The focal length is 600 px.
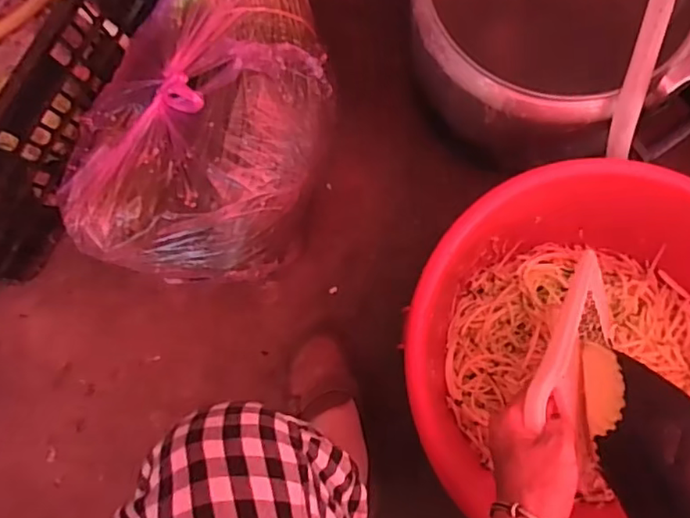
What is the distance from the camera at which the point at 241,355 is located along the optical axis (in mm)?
835

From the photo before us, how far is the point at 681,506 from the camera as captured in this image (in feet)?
1.297

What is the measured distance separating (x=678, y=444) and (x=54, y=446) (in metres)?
0.766

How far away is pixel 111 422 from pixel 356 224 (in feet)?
1.380

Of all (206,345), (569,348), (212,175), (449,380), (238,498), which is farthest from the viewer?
(206,345)

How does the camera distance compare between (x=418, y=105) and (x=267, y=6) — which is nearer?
(x=267, y=6)

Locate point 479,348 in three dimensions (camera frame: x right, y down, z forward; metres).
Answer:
(0.179, 0.114, 0.776)

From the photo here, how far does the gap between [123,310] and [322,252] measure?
11.25 inches

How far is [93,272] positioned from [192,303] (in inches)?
5.91

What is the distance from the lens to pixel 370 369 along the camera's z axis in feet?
2.611

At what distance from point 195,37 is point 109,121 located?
0.152m

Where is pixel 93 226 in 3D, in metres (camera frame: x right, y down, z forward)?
(-0.277, -0.039, 0.711)

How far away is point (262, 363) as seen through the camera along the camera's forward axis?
82.6 cm

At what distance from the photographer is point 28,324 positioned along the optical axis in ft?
2.907

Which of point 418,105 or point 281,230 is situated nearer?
point 281,230

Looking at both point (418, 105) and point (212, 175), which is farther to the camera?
point (418, 105)

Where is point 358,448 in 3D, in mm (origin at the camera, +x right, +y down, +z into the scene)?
(21, 223, 736)

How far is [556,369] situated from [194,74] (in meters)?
0.500

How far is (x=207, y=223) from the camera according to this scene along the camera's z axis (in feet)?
2.319

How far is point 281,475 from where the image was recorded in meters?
0.350

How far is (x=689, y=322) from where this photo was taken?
27.80 inches

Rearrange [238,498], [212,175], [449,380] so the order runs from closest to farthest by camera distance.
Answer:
[238,498], [212,175], [449,380]

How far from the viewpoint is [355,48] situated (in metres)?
0.896
